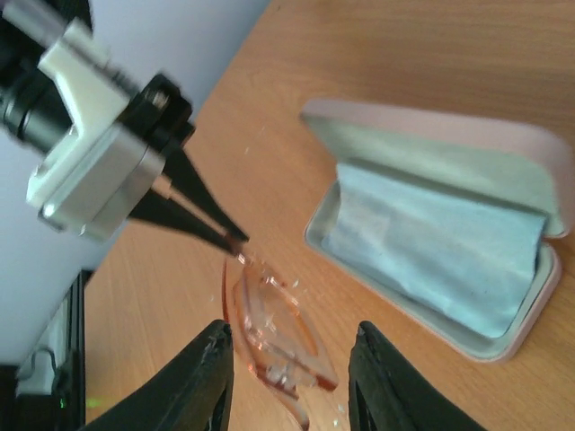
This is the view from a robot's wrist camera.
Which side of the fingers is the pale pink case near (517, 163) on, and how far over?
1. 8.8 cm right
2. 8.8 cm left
1
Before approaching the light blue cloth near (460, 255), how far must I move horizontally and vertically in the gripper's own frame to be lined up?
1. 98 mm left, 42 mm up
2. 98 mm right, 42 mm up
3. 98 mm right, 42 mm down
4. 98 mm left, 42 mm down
3
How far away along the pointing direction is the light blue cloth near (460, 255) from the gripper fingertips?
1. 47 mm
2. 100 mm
2
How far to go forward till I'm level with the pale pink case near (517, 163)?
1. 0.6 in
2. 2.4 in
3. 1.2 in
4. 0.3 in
2
